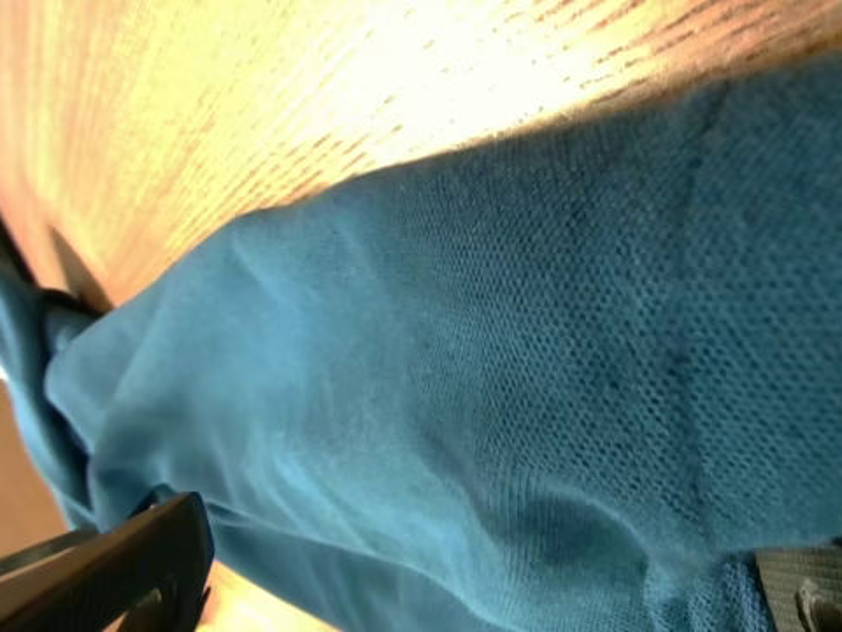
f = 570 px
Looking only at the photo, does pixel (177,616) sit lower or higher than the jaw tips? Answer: lower
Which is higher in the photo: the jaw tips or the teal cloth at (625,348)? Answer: the teal cloth at (625,348)
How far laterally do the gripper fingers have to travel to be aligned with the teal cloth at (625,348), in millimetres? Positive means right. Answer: 19
